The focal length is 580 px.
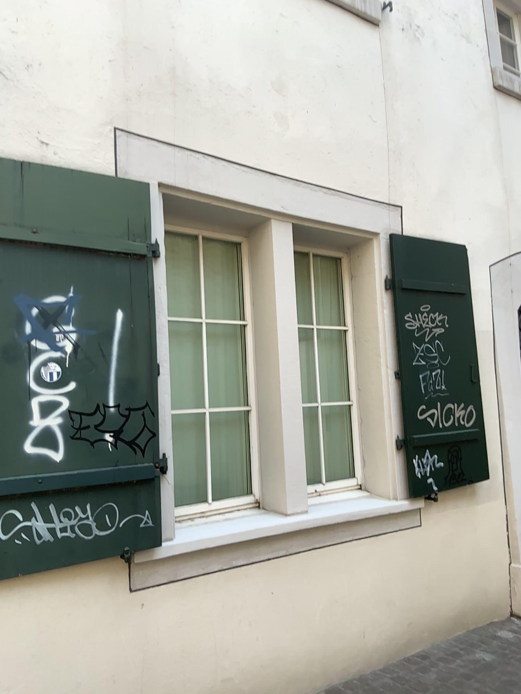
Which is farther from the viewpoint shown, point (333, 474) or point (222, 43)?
point (333, 474)

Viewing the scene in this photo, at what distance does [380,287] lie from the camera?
3707 millimetres

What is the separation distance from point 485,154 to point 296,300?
2.20 meters

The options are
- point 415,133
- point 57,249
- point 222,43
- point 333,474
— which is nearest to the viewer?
point 57,249

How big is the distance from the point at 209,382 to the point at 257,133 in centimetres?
141

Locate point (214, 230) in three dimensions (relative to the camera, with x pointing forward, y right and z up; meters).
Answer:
(3.29, -0.27, 0.65)

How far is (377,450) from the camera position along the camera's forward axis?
3725mm

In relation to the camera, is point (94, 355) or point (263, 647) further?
point (263, 647)

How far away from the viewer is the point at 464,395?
4.03 m

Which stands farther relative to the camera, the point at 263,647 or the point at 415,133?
the point at 415,133

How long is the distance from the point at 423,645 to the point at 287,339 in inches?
82.7

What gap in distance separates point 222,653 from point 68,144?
2.45 metres

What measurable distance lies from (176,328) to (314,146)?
1.39 metres

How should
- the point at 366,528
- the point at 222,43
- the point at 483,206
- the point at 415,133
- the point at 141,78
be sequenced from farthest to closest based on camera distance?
the point at 483,206 → the point at 415,133 → the point at 366,528 → the point at 222,43 → the point at 141,78

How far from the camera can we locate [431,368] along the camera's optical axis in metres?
3.83

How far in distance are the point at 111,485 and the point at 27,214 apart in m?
1.18

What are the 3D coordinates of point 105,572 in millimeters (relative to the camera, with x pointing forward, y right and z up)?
(2445, -657, -958)

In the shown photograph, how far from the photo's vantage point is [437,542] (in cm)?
380

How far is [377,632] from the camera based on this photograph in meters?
3.36

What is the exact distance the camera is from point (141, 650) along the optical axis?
2502 mm

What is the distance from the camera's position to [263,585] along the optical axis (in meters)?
2.94

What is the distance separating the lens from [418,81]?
414 cm

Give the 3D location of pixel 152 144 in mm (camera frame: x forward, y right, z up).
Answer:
(2811, -531, 977)
